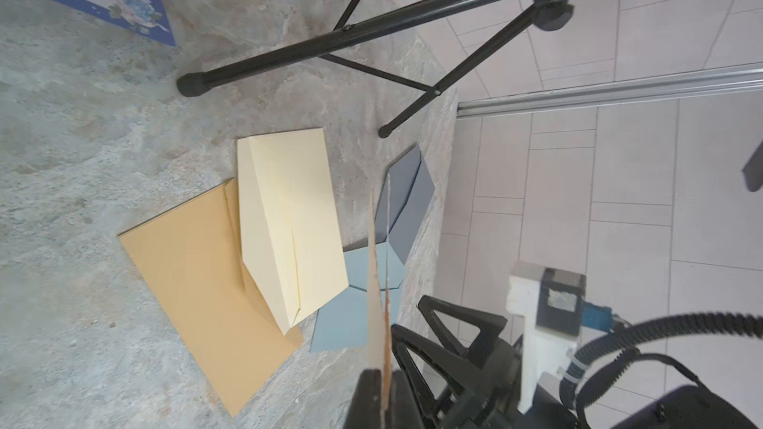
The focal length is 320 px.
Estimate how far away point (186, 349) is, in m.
0.301
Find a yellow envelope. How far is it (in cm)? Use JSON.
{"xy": [182, 248], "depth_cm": 29.3}
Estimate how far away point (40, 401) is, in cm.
22.2
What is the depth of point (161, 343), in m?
0.283
